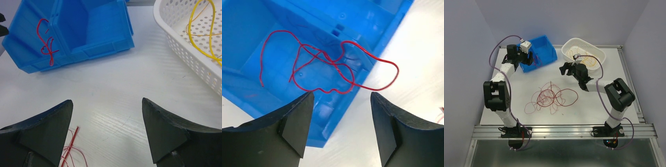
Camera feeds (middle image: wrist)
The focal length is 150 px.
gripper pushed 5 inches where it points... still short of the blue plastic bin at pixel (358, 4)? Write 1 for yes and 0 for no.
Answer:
1
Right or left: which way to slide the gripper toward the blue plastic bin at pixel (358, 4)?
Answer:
right
